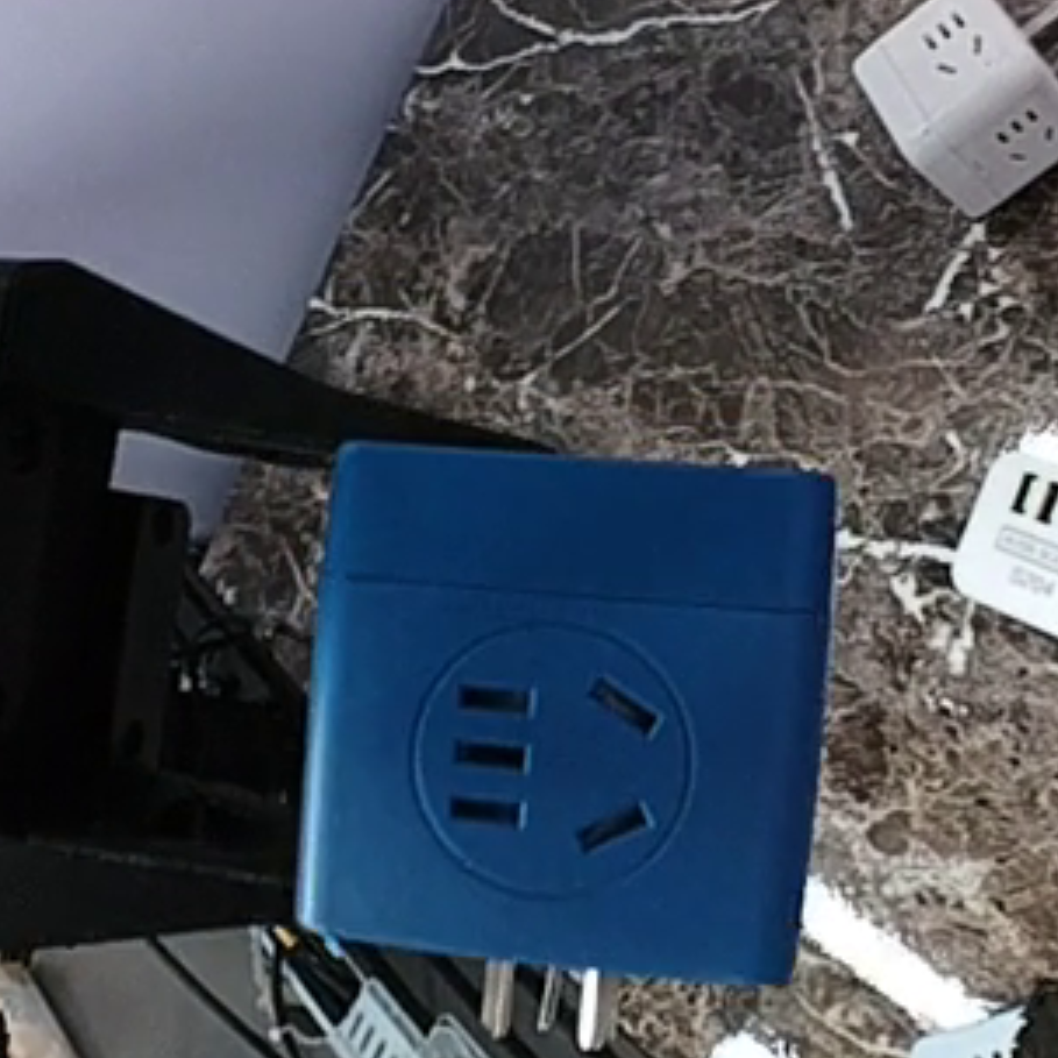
Operator: Need depth of the blue cube socket from the camera. Roughly is fine.
Robot: About 5 inches.
Operator: How broad is the blue cube socket? Roughly is fine.
Robot: About 2 inches.
